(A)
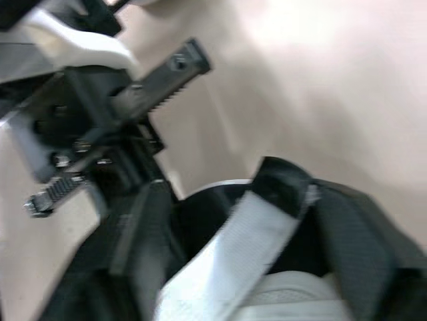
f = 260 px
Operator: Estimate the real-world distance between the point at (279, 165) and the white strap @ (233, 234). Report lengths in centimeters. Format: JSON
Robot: {"result_cm": 3.1}
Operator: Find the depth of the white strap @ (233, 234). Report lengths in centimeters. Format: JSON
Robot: {"result_cm": 9.6}
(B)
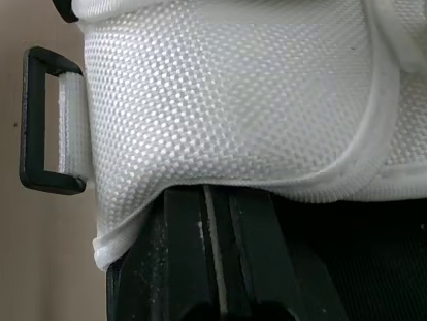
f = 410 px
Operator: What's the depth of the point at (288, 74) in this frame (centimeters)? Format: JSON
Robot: {"result_cm": 7.9}
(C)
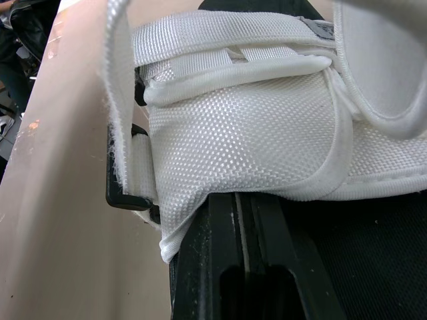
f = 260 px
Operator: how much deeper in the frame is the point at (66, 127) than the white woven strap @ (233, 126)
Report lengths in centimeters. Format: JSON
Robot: {"result_cm": 18.4}
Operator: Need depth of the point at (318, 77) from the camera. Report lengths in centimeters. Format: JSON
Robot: {"result_cm": 9.6}
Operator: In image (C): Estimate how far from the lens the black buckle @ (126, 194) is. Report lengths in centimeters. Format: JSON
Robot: {"result_cm": 7.5}
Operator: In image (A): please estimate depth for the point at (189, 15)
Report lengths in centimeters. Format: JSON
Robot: {"result_cm": 17.7}
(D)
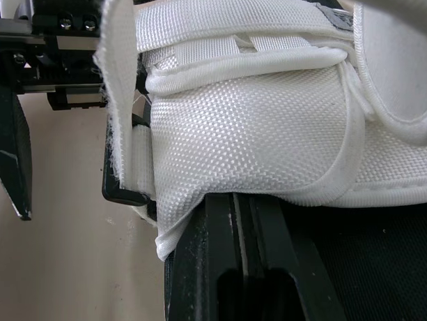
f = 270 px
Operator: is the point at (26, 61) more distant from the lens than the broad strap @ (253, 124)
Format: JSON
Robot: {"result": true}
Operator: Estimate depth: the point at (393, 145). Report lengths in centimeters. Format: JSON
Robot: {"result_cm": 8.3}
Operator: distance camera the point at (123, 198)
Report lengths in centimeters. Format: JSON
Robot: {"result_cm": 7.9}
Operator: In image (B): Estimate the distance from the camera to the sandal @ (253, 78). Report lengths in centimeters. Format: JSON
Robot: {"result_cm": 7.7}
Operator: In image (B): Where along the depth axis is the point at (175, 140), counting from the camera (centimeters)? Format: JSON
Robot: {"result_cm": 7.0}
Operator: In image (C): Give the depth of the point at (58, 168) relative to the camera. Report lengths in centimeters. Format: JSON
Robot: {"result_cm": 23.2}
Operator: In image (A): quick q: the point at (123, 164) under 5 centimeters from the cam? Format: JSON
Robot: {"result": false}
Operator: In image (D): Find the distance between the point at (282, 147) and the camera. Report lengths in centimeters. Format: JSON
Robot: {"result_cm": 7.3}
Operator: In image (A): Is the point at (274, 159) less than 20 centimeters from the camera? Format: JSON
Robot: {"result": true}
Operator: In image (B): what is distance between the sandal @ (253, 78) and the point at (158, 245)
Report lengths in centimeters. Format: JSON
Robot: {"result_cm": 3.6}
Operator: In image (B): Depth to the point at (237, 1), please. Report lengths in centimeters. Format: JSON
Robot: {"result_cm": 8.7}
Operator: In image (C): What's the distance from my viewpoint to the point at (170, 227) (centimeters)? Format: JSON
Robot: {"result_cm": 7.7}
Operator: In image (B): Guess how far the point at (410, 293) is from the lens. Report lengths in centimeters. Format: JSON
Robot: {"result_cm": 8.9}
